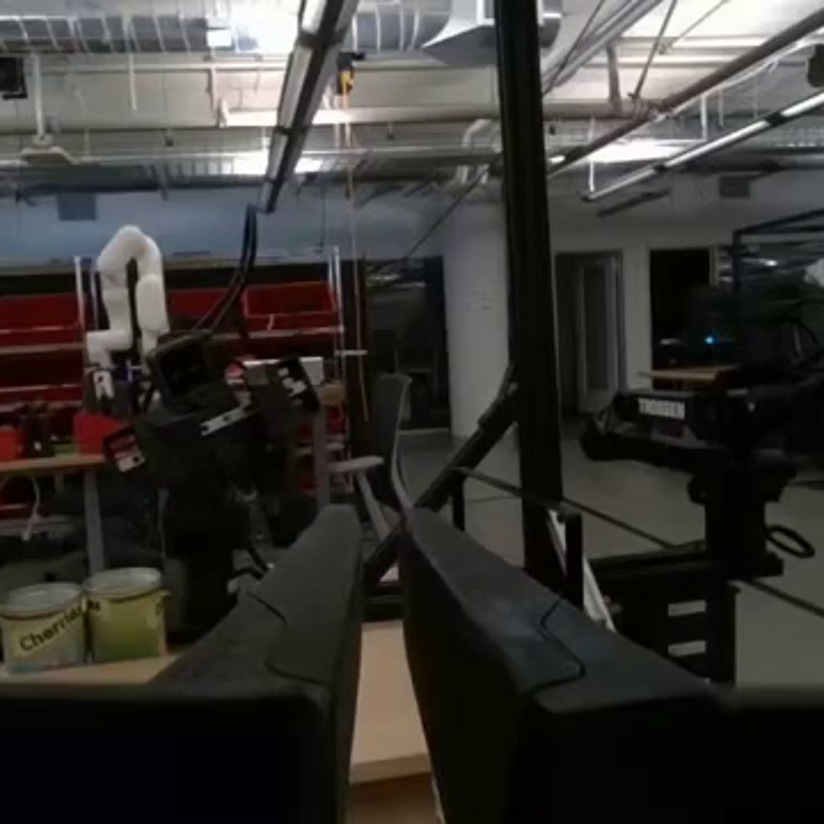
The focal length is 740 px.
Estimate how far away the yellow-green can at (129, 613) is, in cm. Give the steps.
Actual size ≈ 6.2 cm
Edge pixels: (87, 619), (162, 609)
Apparent size = sqrt((162 - 87)^2 + (619 - 609)^2) = 76 px
Depth = focal length * actual size / apparent size = 740 * 6.2 / 76 = 60.4 cm
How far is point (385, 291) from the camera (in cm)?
486.8
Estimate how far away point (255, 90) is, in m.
4.168
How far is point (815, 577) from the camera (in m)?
3.203
